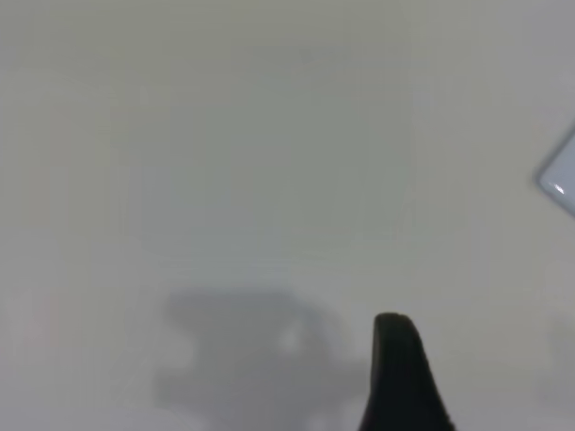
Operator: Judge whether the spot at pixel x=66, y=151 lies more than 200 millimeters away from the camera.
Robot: Yes
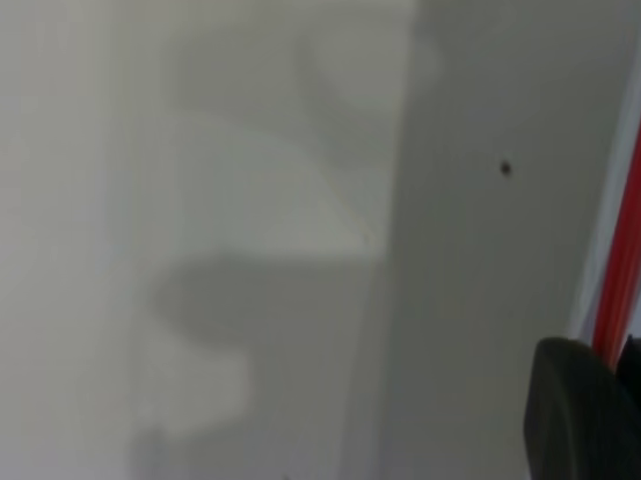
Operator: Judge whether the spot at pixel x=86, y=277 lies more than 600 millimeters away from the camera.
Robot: No
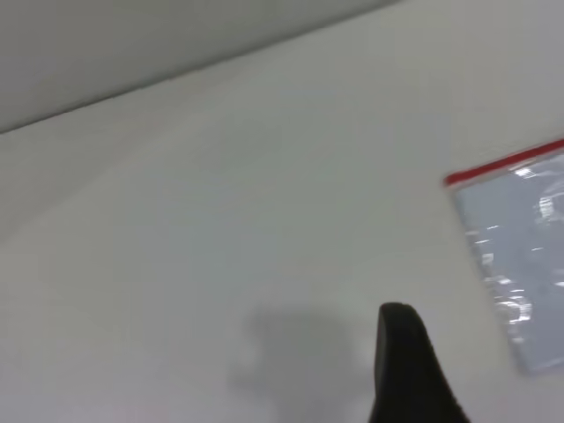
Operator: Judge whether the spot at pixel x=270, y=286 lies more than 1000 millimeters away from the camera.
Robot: No
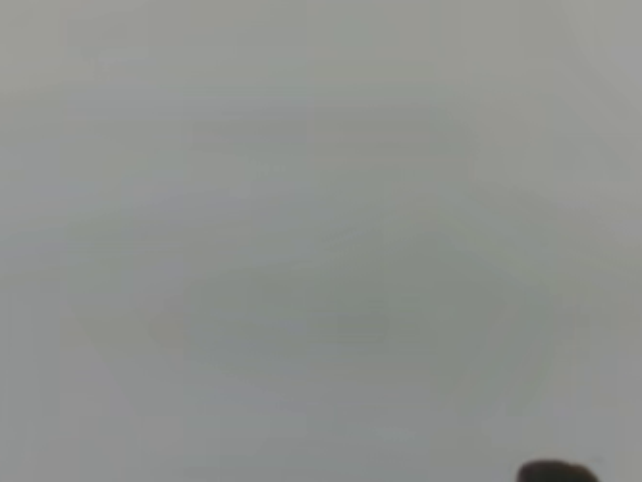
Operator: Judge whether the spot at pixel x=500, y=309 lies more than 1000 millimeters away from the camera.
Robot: No
